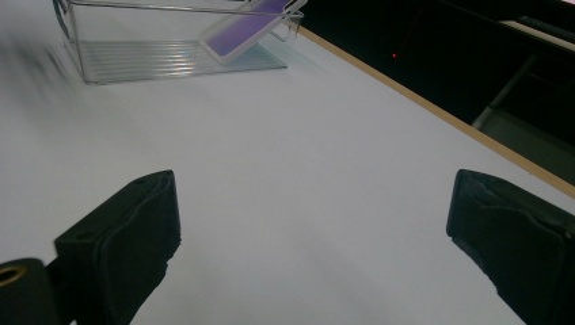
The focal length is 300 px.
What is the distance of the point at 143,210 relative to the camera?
2.61 inches

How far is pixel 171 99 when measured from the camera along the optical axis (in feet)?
0.946

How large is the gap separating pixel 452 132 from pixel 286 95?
9.26 inches

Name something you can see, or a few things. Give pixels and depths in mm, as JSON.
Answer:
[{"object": "tray", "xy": [136, 57], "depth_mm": 330}]

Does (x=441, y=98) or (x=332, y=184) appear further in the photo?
(x=441, y=98)

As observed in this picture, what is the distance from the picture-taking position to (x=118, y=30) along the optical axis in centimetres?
36.5

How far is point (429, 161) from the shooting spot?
1.078 ft

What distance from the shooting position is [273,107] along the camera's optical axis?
32.8cm

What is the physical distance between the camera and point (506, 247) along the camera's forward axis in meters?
0.071

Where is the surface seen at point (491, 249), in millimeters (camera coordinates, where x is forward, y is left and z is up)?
(75, -53, -23)

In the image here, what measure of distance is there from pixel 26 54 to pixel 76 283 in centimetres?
33.5

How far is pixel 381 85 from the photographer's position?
467mm

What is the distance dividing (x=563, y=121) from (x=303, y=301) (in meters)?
1.857

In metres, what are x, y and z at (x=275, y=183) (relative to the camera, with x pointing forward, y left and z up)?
(0.239, 0.009, -0.017)

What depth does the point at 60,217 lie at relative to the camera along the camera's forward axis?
17.1cm

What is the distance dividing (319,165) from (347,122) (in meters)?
0.100

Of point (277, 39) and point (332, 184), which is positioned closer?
point (332, 184)

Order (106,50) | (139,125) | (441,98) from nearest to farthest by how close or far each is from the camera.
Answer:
(139,125) < (106,50) < (441,98)
